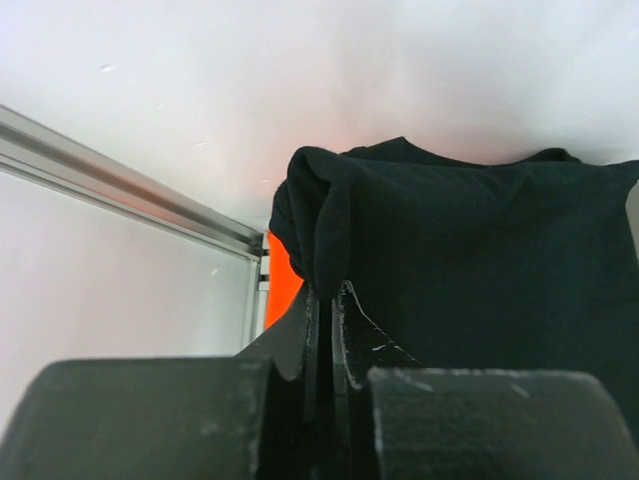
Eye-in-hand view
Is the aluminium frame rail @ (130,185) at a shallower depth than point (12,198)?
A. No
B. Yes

A

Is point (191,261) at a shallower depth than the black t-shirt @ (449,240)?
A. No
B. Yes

A

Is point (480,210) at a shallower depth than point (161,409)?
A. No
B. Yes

A

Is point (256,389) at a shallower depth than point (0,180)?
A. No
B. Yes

B

